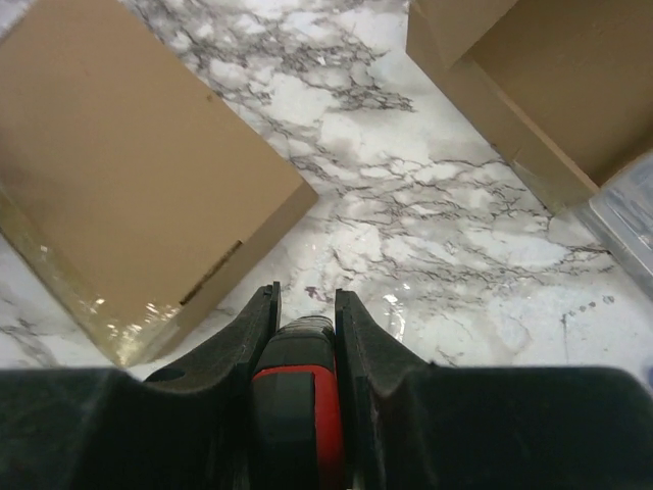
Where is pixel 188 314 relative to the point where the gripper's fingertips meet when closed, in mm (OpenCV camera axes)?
(-98, 30, 143)

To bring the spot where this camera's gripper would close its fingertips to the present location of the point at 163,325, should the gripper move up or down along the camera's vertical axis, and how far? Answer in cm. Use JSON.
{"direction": "down", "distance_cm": 3.3}

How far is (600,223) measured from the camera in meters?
0.285

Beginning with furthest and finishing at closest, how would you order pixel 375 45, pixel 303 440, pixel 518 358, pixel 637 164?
1. pixel 375 45
2. pixel 518 358
3. pixel 637 164
4. pixel 303 440

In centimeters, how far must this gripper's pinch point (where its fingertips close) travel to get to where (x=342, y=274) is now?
17.5

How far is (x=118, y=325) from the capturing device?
0.898ft

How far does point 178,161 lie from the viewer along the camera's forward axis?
282 millimetres

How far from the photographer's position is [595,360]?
0.296 meters

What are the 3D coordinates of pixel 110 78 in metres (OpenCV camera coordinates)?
(-0.163, -0.127, 0.295)

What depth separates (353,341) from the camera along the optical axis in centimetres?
9.4

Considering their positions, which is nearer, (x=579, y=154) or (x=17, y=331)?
(x=579, y=154)

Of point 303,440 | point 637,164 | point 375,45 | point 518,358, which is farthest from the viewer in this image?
point 375,45

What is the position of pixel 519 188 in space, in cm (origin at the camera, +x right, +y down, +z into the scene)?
(15.0, -4.7, 31.4)

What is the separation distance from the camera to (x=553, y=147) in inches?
9.92

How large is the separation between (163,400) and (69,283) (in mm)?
291

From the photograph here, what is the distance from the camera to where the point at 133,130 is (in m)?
0.288

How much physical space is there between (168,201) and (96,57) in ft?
0.424

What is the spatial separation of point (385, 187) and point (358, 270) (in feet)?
0.232

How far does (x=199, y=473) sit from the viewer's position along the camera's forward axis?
60 mm

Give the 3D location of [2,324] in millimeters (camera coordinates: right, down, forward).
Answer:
(-292, 68, 353)

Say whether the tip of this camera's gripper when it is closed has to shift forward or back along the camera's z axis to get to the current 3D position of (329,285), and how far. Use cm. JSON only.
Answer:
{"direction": "forward", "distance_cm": 17.4}

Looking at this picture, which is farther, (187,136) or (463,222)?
(463,222)

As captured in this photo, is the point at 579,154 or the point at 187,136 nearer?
the point at 187,136

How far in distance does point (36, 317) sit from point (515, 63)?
461 mm

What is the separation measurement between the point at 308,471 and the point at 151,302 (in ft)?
0.766

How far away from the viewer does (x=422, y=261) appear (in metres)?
0.317

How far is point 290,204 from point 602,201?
0.217 m
